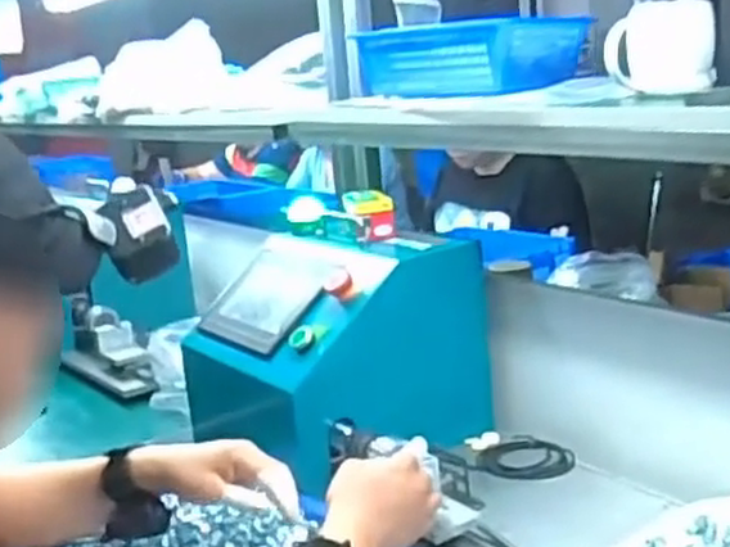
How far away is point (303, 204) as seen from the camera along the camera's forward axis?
1.290m

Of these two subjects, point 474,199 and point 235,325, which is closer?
point 235,325

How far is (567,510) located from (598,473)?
0.318ft

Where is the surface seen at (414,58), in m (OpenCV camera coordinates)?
(0.068, -0.295, 1.293)

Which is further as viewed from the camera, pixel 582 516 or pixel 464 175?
pixel 464 175

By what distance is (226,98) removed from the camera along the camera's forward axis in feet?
6.207

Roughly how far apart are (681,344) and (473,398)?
28.2 centimetres

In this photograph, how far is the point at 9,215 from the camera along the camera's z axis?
2.109 ft

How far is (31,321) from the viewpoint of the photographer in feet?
2.253

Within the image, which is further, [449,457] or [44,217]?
[449,457]

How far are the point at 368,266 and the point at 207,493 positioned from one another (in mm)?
368

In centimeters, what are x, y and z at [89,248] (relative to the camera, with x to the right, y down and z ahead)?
(-20.3, -1.8, 69.9)

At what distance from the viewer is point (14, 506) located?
98.4 centimetres

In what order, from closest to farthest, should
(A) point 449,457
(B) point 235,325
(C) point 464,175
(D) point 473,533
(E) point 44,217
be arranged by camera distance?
(E) point 44,217, (D) point 473,533, (A) point 449,457, (B) point 235,325, (C) point 464,175

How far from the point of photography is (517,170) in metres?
2.321

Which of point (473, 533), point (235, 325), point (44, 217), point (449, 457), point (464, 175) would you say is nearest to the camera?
point (44, 217)

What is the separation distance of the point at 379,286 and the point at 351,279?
38 millimetres

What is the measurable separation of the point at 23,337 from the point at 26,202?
101 millimetres

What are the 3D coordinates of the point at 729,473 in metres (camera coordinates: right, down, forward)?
(0.398, 0.218, 1.026)

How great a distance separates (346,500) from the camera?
0.849m

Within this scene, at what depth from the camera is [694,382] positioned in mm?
1043

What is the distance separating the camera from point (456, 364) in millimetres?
1204

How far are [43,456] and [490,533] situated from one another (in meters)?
0.762
